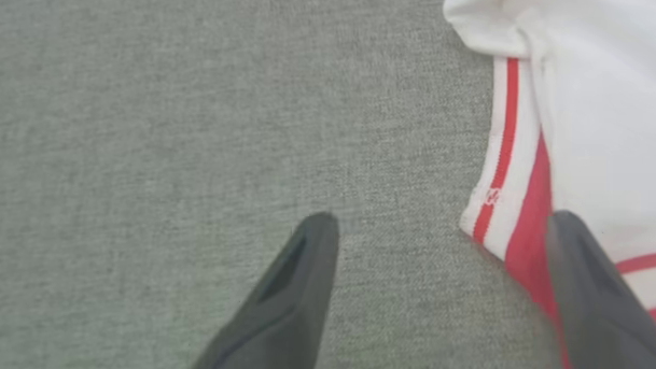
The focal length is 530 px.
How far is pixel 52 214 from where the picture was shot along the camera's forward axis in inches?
7.34

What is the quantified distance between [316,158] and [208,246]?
40 millimetres

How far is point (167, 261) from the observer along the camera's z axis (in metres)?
0.167

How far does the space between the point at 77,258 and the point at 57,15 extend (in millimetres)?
108

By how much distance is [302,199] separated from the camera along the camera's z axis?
0.542 feet

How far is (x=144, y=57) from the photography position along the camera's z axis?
20.8 cm

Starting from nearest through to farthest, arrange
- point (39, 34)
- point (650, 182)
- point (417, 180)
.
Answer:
point (650, 182), point (417, 180), point (39, 34)

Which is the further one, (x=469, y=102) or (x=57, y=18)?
(x=57, y=18)

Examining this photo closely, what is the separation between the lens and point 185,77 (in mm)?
198

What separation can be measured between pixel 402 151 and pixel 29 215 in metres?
0.118

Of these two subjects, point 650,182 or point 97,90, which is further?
point 97,90

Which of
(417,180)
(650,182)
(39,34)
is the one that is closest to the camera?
(650,182)

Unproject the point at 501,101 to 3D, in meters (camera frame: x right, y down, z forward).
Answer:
(0.054, -0.027, 0.160)

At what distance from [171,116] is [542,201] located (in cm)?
12.4

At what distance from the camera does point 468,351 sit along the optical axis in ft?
0.443

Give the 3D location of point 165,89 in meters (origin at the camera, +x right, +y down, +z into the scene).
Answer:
(-0.054, -0.033, 0.198)

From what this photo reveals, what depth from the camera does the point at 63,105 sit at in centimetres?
20.7

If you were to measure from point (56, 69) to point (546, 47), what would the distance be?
0.174 metres

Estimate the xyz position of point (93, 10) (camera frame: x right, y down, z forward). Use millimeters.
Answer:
(-88, -67, 228)

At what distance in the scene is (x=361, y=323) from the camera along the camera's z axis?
14.5 cm

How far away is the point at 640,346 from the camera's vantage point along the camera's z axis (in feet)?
0.208

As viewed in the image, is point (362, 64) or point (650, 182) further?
point (362, 64)
